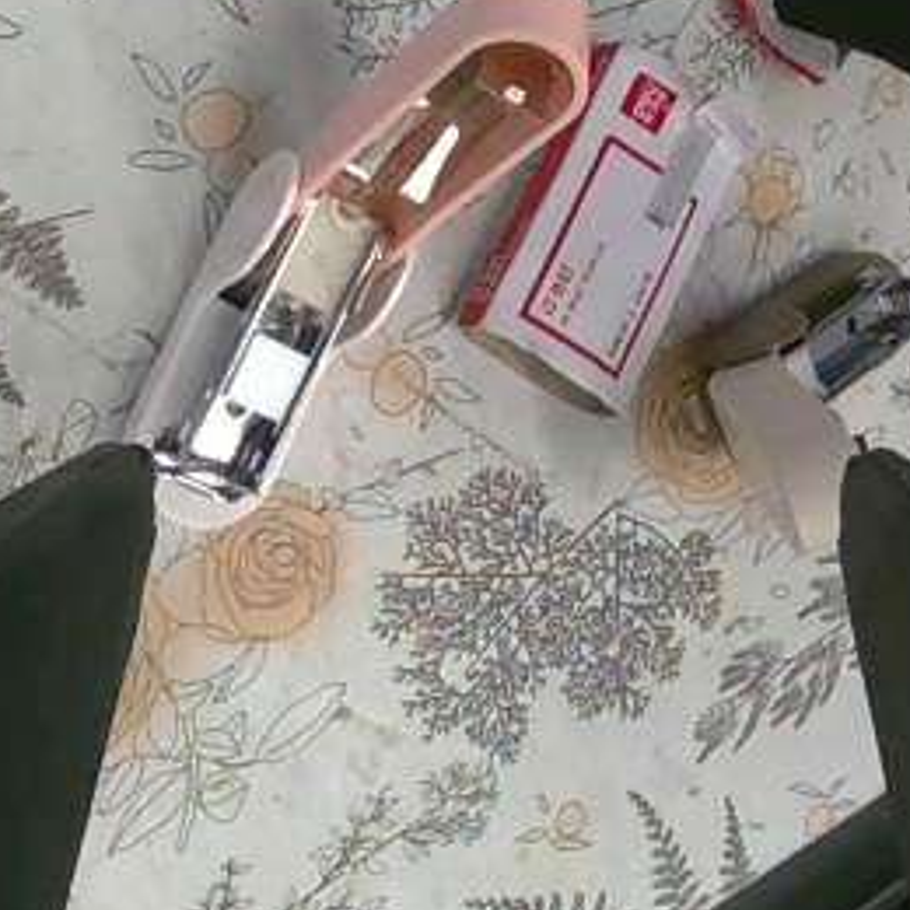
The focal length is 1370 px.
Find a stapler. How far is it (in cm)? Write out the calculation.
Location: (309, 260)
Opposite edges: (262, 165), (405, 283)
Apparent size = sqrt((405 - 262)**2 + (283 - 165)**2) = 185 px
Actual size ~ 3.2 cm
Distance from the camera = focal length * actual size / apparent size = 1370 * 3.2 / 185 = 23.7 cm
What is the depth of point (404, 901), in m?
0.267
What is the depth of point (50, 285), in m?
0.231
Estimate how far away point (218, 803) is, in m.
0.247
